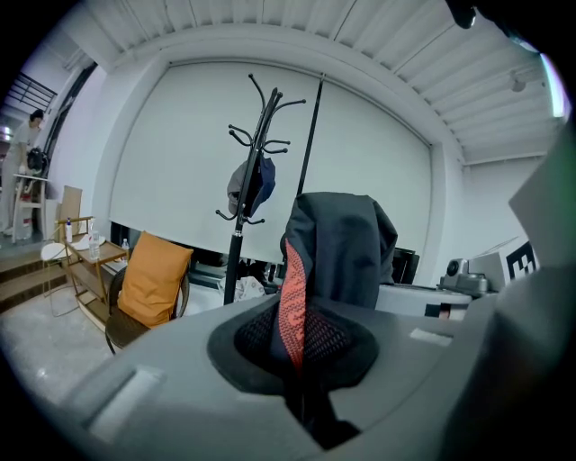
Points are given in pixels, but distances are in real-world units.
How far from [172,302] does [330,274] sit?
921 mm

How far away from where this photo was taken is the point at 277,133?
899 mm

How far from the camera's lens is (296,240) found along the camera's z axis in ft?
0.330

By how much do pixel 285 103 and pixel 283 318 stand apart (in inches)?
31.92

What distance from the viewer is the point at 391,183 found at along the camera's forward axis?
1.108 metres

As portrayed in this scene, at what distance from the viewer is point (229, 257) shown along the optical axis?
553 millimetres

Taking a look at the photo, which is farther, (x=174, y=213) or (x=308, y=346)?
(x=174, y=213)

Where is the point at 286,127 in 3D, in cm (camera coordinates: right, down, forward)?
(-1.5, -78.6, 90.6)

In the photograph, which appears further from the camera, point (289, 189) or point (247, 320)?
point (289, 189)

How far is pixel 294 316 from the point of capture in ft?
0.256

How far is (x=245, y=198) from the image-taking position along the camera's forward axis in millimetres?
527

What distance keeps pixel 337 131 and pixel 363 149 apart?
0.927ft

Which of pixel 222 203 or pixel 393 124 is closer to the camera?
pixel 222 203

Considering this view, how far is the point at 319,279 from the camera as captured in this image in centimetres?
9.7

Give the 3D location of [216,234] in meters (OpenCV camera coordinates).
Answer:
(-0.502, 0.039, 0.880)

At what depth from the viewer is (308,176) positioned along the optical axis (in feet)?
3.157

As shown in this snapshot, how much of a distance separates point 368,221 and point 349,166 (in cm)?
113.6

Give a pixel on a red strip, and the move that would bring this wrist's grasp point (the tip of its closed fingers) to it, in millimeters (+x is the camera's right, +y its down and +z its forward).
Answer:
(292,289), offset (-5, -13, -25)
